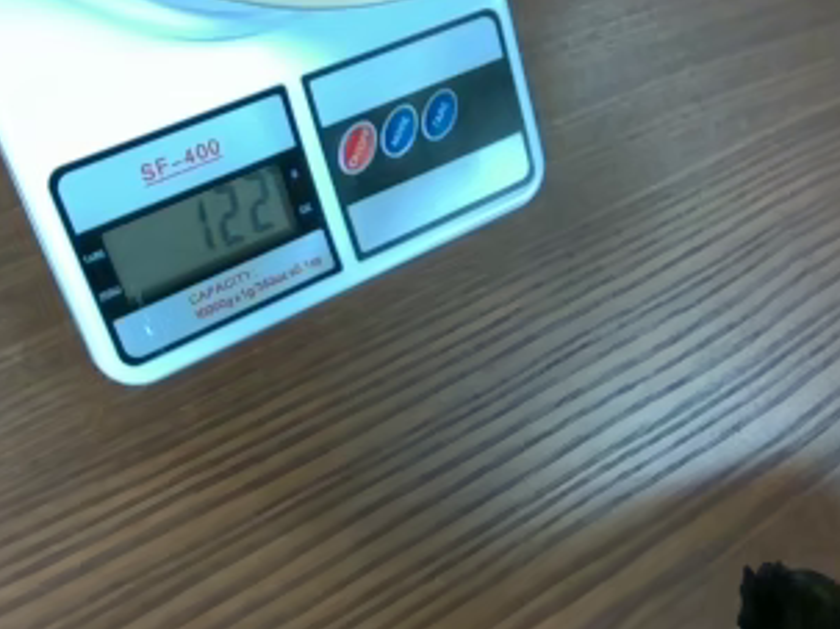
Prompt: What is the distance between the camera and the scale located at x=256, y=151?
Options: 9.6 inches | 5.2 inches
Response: 9.6 inches

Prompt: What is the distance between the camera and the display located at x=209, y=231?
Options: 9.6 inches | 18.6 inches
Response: 9.6 inches

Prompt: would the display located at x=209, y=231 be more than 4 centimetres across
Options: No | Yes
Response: No

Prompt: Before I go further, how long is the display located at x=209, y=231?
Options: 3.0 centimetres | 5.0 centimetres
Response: 5.0 centimetres

